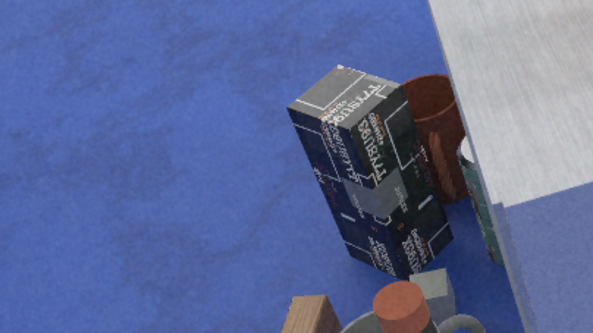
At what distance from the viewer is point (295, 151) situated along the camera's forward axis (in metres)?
1.155

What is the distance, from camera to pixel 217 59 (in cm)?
136.6

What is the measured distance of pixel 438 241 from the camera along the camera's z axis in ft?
3.117

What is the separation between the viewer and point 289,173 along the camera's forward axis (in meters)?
1.128

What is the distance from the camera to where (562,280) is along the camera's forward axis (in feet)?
1.202

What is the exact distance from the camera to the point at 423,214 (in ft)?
3.037

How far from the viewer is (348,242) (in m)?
0.977

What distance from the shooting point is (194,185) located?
1.170 meters

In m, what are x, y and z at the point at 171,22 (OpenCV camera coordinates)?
(-0.170, -0.196, 1.487)

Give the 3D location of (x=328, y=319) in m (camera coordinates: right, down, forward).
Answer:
(0.027, 0.130, 0.894)

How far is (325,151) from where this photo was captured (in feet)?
2.924
